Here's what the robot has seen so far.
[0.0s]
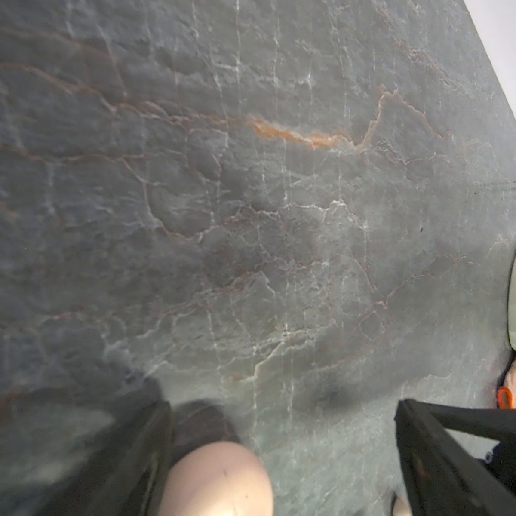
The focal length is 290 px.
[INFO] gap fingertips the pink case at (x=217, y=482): 24 mm.
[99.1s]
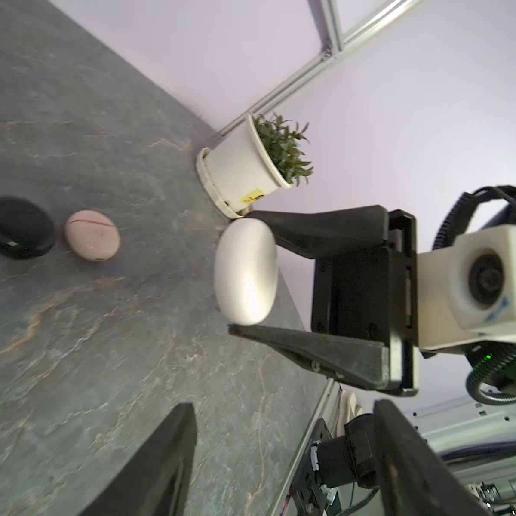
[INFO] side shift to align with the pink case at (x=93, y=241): Left 174 mm.
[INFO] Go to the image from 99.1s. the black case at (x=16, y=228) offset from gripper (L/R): Left 198 mm.
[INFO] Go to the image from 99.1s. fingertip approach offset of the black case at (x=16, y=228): 147 mm.
